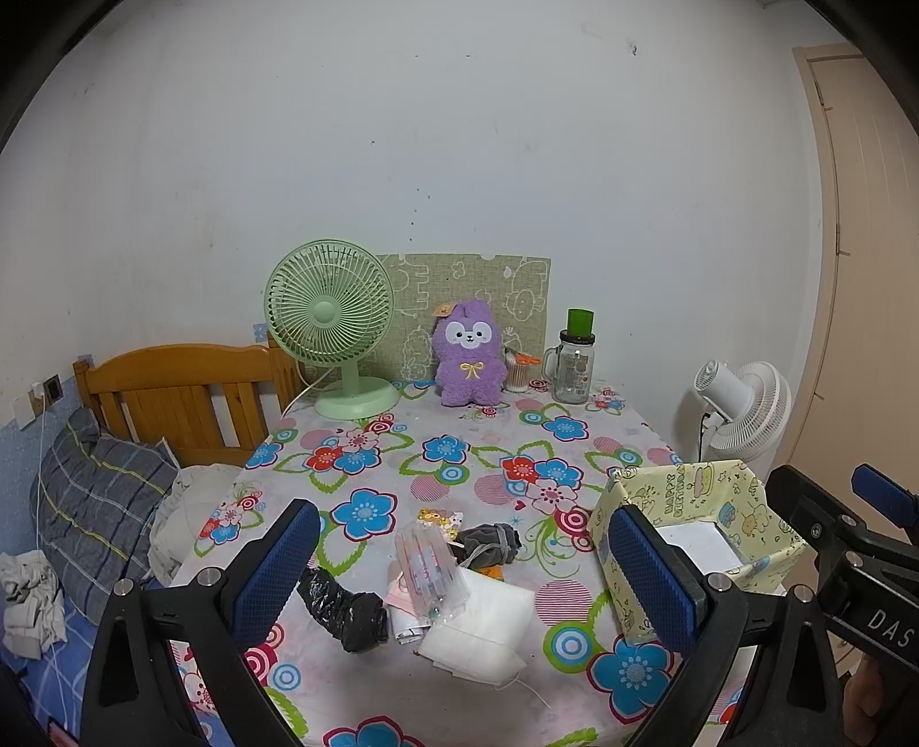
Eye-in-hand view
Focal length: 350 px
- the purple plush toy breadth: 12.9 cm
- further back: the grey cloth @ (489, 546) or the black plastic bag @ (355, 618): The grey cloth
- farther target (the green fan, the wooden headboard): The wooden headboard
